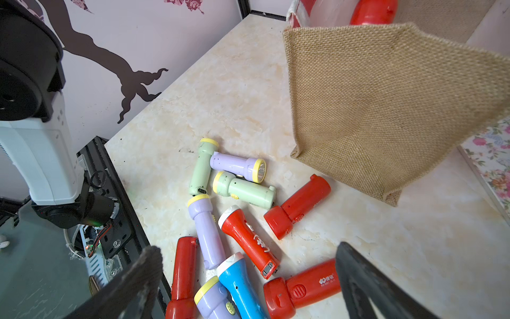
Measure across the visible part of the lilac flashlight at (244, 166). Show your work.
Physical size ≈ 12.3 cm
Endpoints: (211, 157), (265, 172)
Size in the image = √((265 − 211)² + (172 − 157)²) = 56 px
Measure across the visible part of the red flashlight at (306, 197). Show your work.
Physical size ≈ 11.9 cm
Endpoints: (271, 228), (327, 181)
Size in the image = √((327 − 271)² + (228 − 181)²) = 73 px
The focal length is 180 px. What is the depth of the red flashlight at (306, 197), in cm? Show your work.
Distance from the camera = focal length × physical size / size in the image = 180 × 11.9 / 73 = 29.3 cm
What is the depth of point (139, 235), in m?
0.40
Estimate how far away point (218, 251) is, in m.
0.31
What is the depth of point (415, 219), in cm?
27.5
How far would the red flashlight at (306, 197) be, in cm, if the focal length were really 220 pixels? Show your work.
Distance from the camera = focal length × physical size / size in the image = 220 × 11.9 / 73 = 35.9 cm
